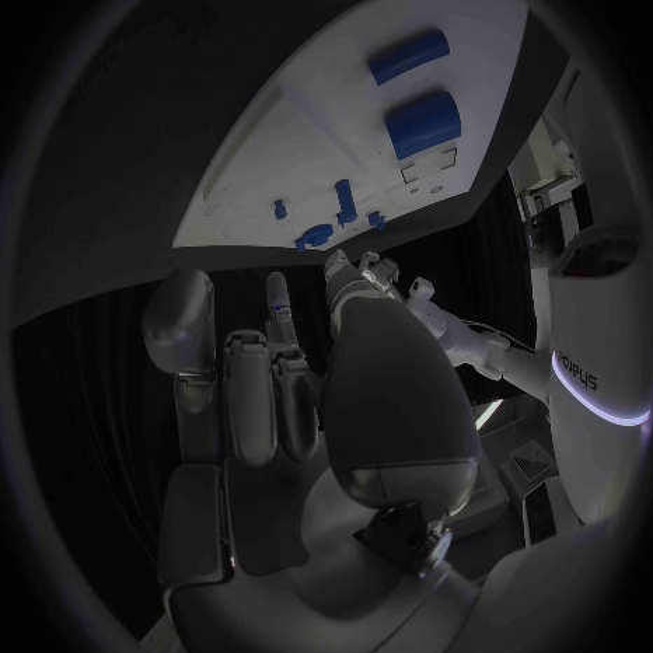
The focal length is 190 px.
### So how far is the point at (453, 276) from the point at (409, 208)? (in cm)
121.6 cm

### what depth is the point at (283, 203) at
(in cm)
18.8 cm

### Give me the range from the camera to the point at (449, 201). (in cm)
34.1 cm

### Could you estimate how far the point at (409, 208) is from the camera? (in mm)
330 mm

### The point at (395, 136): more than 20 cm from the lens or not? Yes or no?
No

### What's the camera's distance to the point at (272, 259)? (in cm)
43.4 cm

